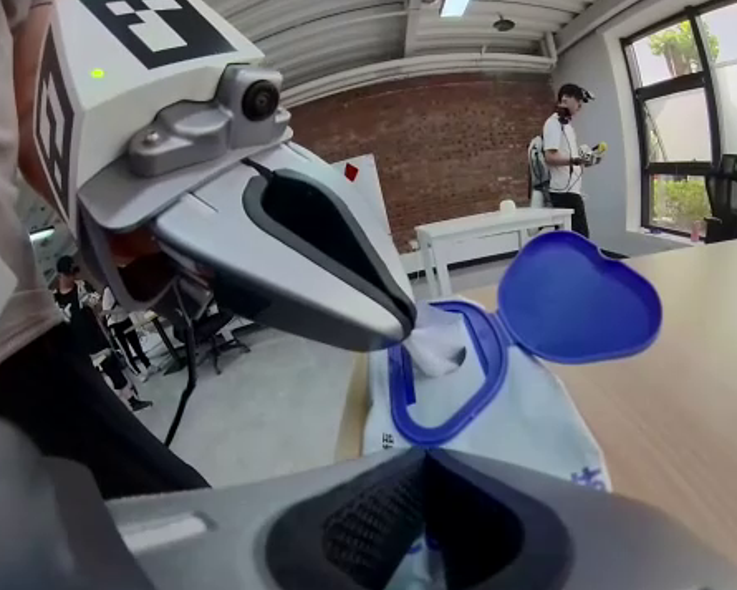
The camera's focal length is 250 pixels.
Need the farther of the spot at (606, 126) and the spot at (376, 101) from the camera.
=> spot at (376, 101)
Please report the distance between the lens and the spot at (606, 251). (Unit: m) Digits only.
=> 2.35
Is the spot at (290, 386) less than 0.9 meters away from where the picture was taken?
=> Nope
